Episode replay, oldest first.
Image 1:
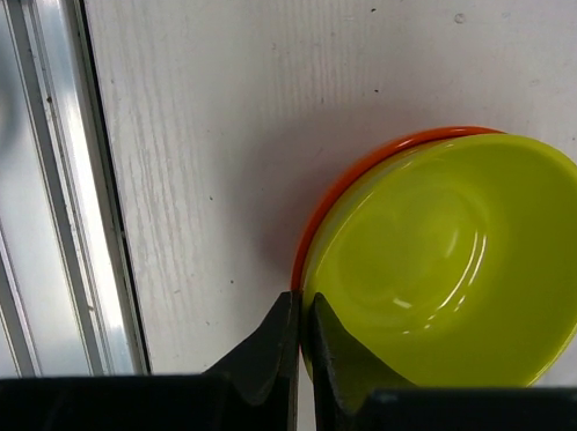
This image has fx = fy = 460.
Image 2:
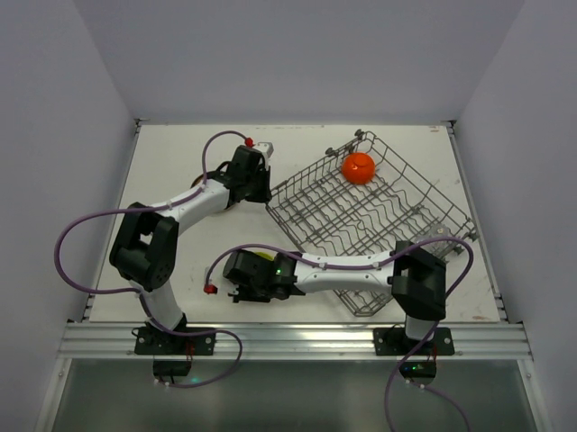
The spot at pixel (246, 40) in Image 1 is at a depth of 180 mm.
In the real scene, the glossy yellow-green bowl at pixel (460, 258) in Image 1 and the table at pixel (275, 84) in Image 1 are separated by 106 mm, point to point.
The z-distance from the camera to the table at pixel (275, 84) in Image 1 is 187 mm.
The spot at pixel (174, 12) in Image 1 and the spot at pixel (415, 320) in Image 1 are 156 mm apart.
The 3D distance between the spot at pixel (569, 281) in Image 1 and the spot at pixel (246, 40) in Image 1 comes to 148 mm.
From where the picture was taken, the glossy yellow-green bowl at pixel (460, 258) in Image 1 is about 191 mm away.
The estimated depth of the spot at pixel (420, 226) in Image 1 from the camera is 185 mm.
